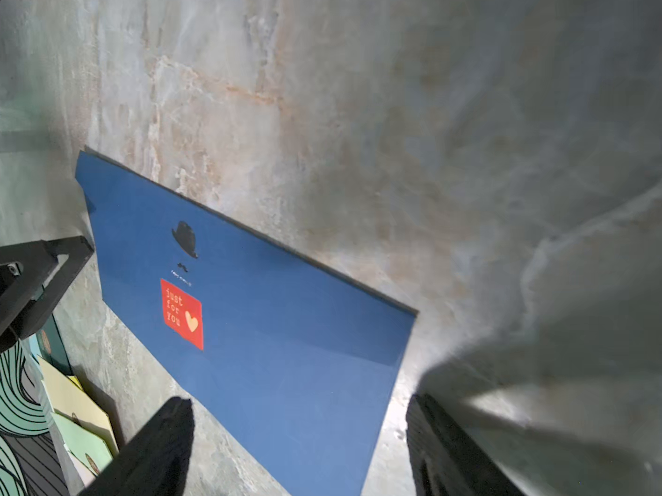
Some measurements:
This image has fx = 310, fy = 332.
- What's the distance from my viewpoint to the surface at <295, 377>?
- 12.7 cm.
- What's the distance from my viewpoint to the surface at <37, 329>?
- 22.1 cm.
- What's the distance from my viewpoint to the surface at <590, 483>?
- 8.4 cm.
- What's the distance from my viewpoint to the surface at <190, 333>?
- 16.1 cm.
- What's the distance from my viewpoint to the surface at <9, 435>?
- 52.6 cm.
